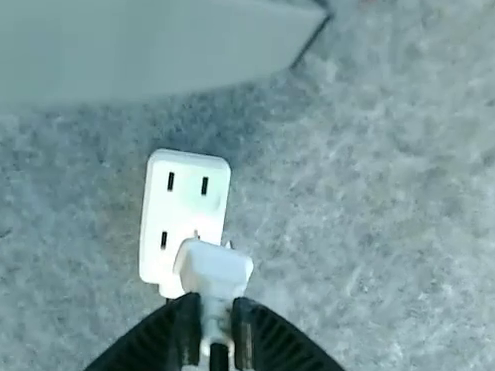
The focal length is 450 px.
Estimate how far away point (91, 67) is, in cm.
16.3
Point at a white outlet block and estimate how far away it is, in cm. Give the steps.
Pixel: (185, 184)
Endpoints: (142, 220), (222, 230)
Apparent span = √((222 − 142)² + (230 − 220)²) = 81 px
True span ≈ 2.9 cm
Depth = focal length × true span ÷ apparent span = 450 × 2.9 ÷ 81 = 16.1 cm
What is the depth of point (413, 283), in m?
0.200
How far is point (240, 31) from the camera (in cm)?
16.7
